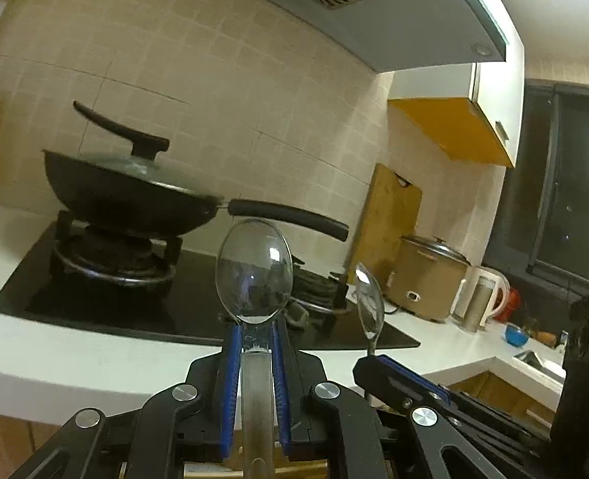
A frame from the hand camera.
[request] Checking: how far is pixel column 11, row 396 from my camera right now?
[reply] roughly 0.146 m
[request] Checking: how far is pixel column 102, row 112 from my camera right now?
[reply] roughly 0.605 m
[request] Checking: how far is pixel column 212, row 42 from my camera right now?
[reply] roughly 0.701 m
[request] Checking: how far is pixel column 294, row 420 from my camera right now?
[reply] roughly 0.068 m
[request] Checking: how far is pixel column 294, row 67 from my camera right now?
[reply] roughly 0.846 m
